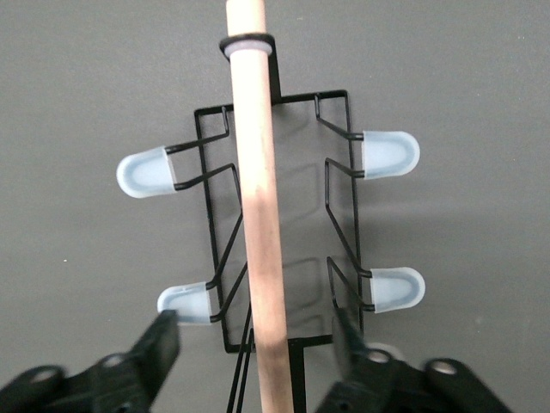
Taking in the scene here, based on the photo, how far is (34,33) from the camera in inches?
11.12

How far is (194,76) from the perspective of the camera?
28.4cm

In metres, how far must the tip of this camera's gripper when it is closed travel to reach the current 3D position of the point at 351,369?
0.062

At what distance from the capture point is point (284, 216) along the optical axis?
30.2cm

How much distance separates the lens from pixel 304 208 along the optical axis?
30.0 cm

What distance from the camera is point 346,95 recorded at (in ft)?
0.926

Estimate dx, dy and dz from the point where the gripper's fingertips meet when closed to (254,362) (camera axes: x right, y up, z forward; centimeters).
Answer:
(-1.2, -8.7, 16.1)

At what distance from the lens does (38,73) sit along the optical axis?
28.8 centimetres

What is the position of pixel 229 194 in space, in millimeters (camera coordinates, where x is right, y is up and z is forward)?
(-43, 14, 300)

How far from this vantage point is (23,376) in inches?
3.95

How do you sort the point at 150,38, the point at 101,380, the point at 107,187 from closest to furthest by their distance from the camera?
the point at 101,380
the point at 150,38
the point at 107,187

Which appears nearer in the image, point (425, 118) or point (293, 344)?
point (425, 118)

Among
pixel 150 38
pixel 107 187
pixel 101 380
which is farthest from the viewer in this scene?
pixel 107 187

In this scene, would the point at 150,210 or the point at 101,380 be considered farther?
the point at 150,210

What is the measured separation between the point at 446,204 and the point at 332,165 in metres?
0.108

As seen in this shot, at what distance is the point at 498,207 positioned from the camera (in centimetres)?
29.5

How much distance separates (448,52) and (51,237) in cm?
39.0

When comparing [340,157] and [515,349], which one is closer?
[340,157]

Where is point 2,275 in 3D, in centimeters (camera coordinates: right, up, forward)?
(-26.5, -6.3, 31.8)

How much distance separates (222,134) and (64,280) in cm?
20.8

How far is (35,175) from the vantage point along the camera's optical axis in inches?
11.89

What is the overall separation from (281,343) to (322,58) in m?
0.235

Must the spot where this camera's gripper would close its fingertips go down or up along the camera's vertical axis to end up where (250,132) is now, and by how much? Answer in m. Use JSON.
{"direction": "up", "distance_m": 0.090}

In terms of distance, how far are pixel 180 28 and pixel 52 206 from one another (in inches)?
7.80

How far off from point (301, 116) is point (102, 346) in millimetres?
292

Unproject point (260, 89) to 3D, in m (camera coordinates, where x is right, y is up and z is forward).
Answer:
(-0.006, 0.043, 0.117)

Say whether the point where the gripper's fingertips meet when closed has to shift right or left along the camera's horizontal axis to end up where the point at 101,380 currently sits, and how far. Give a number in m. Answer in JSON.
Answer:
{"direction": "left", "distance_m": 0.043}
